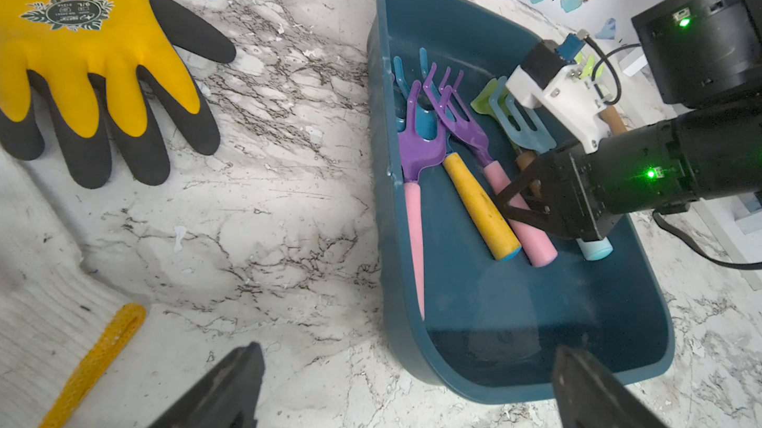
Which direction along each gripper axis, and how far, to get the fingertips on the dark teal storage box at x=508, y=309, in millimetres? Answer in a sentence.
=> Go 86 mm to the right, 151 mm down and 151 mm forward.
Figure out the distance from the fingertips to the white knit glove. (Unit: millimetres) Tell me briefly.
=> 193 mm from the fingertips.
